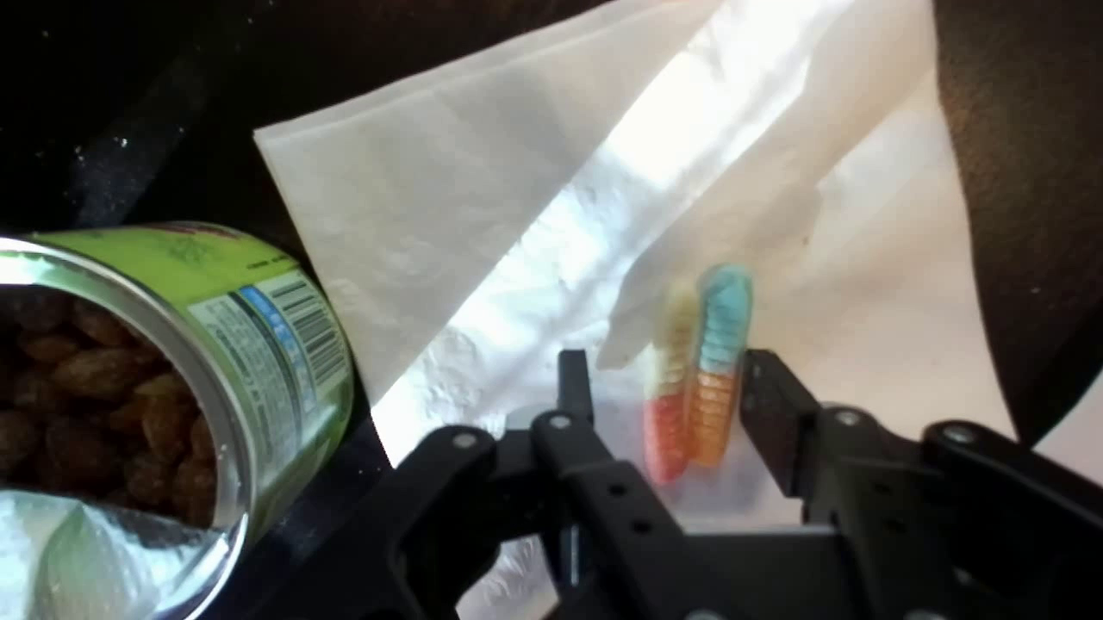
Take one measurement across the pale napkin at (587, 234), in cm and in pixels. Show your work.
Actual size ≈ 17.5 cm
Endpoints: (311, 255), (964, 206)
Size in pixels = √((964 − 311)² + (255 − 206)²) = 655 px
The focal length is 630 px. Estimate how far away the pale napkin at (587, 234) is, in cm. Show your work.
Depth = focal length × actual size / size in pixels = 630 × 17.5 / 655 = 16.8 cm
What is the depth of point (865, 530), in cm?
8.7
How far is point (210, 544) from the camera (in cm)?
12.2
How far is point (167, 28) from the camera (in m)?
0.16
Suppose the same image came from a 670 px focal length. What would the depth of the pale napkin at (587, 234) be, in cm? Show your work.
Depth = focal length × actual size / size in pixels = 670 × 17.5 / 655 = 17.9 cm
